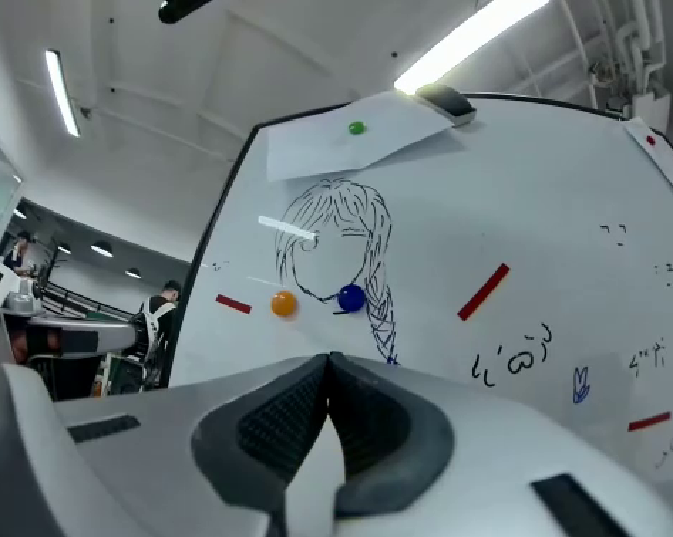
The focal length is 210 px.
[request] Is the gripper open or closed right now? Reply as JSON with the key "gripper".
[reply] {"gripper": "closed"}
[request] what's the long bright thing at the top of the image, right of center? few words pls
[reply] a ceiling light
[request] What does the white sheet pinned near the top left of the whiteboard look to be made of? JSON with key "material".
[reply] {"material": "paper"}
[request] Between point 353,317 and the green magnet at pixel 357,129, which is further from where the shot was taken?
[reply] green magnet at pixel 357,129
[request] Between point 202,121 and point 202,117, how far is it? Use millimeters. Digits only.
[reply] 79
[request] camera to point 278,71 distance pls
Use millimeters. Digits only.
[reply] 1747
